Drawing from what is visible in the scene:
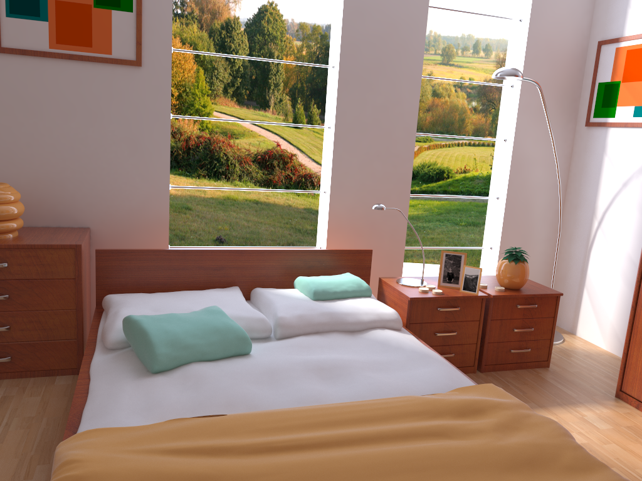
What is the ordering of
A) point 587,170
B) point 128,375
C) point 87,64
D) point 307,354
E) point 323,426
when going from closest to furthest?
point 323,426, point 128,375, point 307,354, point 87,64, point 587,170

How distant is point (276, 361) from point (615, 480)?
3.75ft

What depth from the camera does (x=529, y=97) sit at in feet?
11.4

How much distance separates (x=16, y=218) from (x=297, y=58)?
3.16m

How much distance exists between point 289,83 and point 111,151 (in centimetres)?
258

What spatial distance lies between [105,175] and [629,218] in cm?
291

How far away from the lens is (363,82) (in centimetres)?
313

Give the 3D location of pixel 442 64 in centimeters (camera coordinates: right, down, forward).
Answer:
(114, -165, 519)

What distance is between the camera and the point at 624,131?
10.7ft

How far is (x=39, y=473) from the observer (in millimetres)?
1852

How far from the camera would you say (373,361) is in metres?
2.20

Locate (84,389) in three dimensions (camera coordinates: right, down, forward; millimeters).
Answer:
(-789, 500, 1858)

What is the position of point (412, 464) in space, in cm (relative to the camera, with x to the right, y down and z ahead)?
(24, 59, 147)

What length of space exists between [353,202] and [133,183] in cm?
122

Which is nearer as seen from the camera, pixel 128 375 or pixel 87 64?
pixel 128 375

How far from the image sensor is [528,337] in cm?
297

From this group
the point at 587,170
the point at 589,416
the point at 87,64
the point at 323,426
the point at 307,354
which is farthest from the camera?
the point at 587,170

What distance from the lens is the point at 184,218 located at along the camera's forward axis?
503 cm

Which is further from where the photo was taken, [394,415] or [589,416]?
[589,416]

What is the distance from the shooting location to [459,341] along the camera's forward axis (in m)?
2.84

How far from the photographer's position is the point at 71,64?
2.67 meters

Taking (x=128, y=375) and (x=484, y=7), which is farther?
(x=484, y=7)

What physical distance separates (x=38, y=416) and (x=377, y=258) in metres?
1.97
